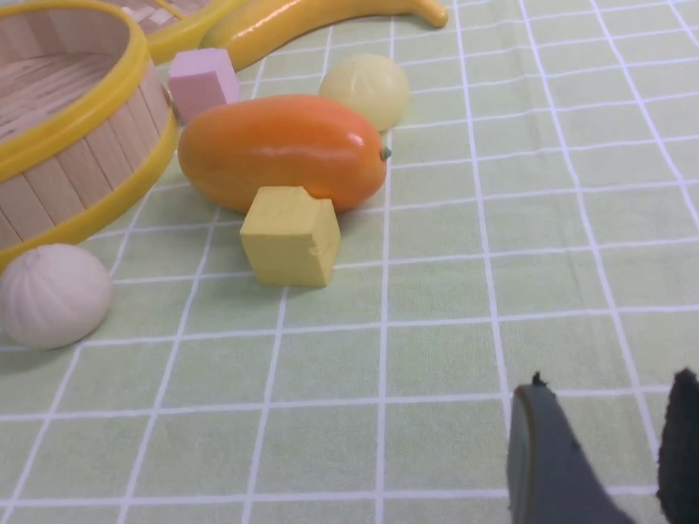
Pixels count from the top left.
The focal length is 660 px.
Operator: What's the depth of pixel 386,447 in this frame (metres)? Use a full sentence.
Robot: Measured from the camera, pixel 386,447 is 0.244 m away.
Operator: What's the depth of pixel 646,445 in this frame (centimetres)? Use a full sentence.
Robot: The distance from the camera to pixel 646,445 is 22.7 cm.
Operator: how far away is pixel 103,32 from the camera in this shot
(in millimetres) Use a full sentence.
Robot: Measured from the camera, pixel 103,32 is 456 mm away.
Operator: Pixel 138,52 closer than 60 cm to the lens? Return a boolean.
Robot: true
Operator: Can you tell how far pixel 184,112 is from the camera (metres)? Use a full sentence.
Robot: Pixel 184,112 lies at roughly 0.427 m from the camera.
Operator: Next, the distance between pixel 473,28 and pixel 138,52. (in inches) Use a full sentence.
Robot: In the real scene, pixel 473,28 and pixel 138,52 are separated by 9.1 in, point to point.
